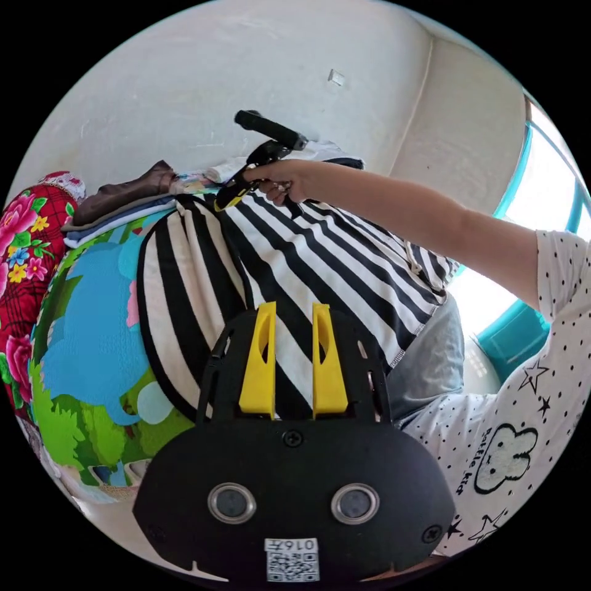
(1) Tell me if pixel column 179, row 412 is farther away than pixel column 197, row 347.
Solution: nope
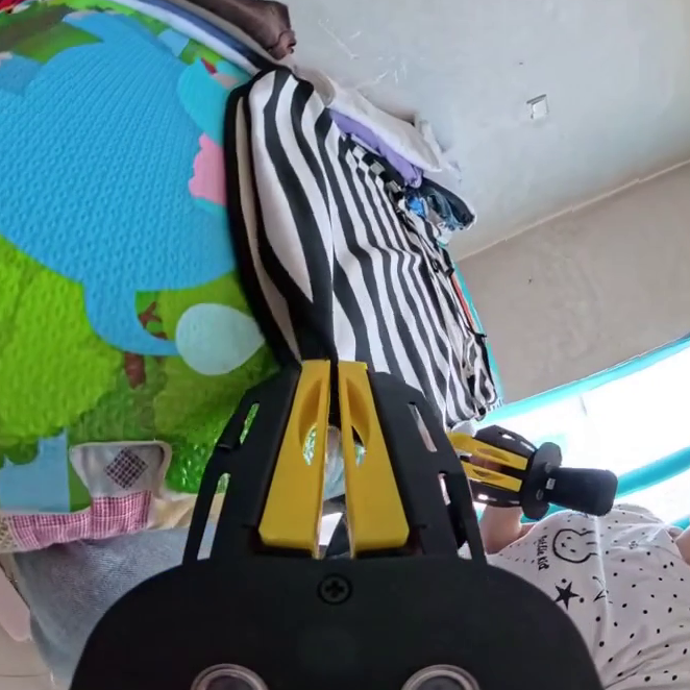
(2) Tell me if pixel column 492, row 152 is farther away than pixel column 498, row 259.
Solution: nope
